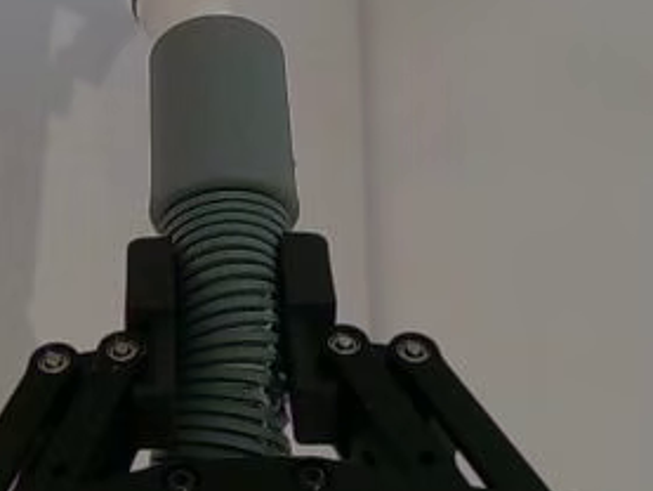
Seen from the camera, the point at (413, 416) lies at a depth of 14 cm.
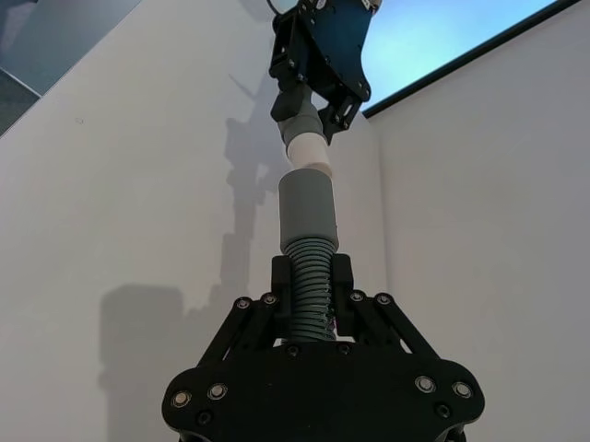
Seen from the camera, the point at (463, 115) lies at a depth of 74 cm.
